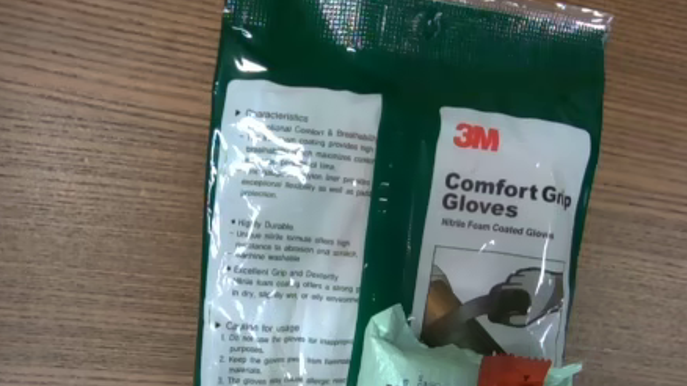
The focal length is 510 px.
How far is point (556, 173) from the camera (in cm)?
17.8
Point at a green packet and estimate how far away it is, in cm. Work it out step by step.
Location: (410, 90)
Edge pixels: (205, 242), (573, 278)
Span in pixels = sqrt((573 - 205)^2 + (278 - 242)^2) = 370 px
Actual span ≈ 12.9 cm
Distance from the camera = focal length * actual span / span in pixels = 510 * 12.9 / 370 = 17.8 cm
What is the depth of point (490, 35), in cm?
18.0
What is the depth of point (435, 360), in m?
0.144
